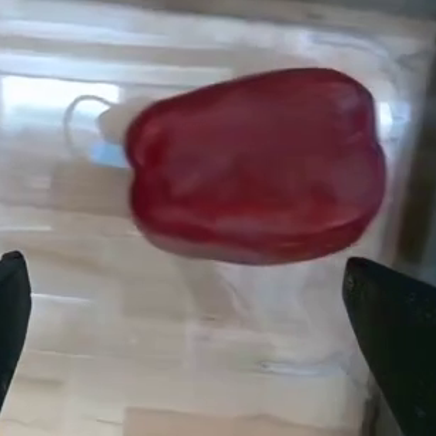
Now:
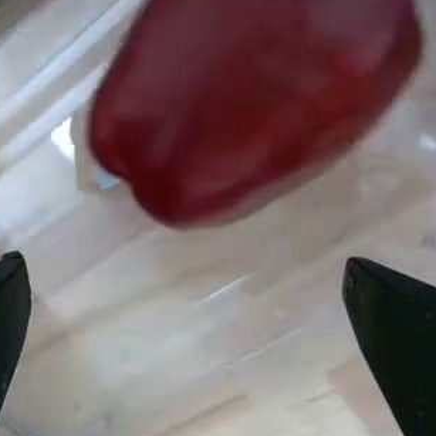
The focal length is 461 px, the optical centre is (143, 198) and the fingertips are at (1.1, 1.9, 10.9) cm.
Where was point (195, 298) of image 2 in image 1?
[81, 286]
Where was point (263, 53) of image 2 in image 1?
[290, 171]
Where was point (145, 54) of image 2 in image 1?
[220, 109]
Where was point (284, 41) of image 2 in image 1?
[307, 174]
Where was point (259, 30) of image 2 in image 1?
[298, 156]
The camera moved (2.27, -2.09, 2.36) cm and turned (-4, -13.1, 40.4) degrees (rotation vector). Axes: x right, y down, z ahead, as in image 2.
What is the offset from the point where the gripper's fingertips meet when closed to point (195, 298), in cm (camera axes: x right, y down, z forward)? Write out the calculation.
Same point in image 1: (81, 286)
Lens distortion: small
With the camera's turn undone = (81, 286) rotated by (4, 13.1, -40.4) degrees = (239, 239)
Shift in y = 239 - 298 = -59 px
Pixels from centre = 239 - 198 = 41 px
Depth = (focal length · move down - pixels from centre · move ahead) / shift = (461 · (-2.09) - 41 · 2.36) / (-59) = (-963.49 - 96.76) / (-59) = -1060.25 / (-59) = 18.0 cm
Right of the camera = (x - centre x) · depth / focal length = (195 - 143) · 18.0 / 461 = 2.0 cm
Down from the camera = (y - centre y) · depth / focal length = (298 - 198) · 18.0 / 461 = 3.9 cm
From the fingertips = (right, down, depth) - fingertips = (2.0, 3.9, 18.0) - (1.1, 1.9, 10.9) = (0.9, 2.0, 7.1) cm
Between the fingers? no
